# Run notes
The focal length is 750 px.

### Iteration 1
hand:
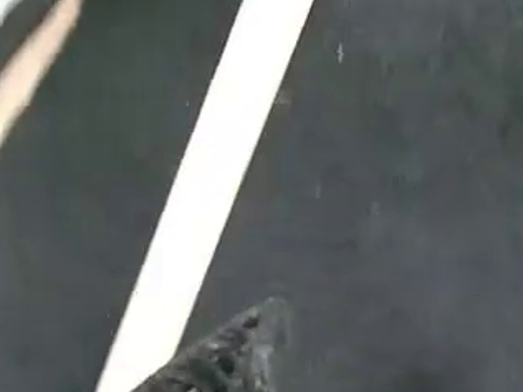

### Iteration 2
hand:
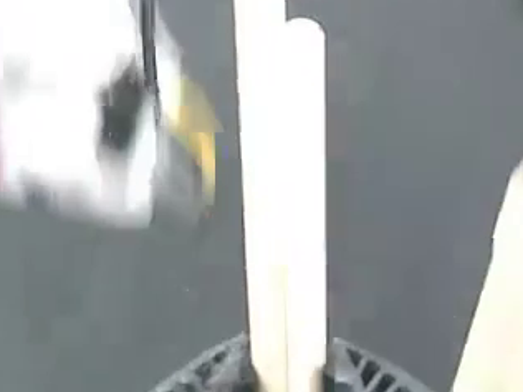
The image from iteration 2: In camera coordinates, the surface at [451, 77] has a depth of 483 mm.
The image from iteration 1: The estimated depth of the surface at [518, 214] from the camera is 149 mm.
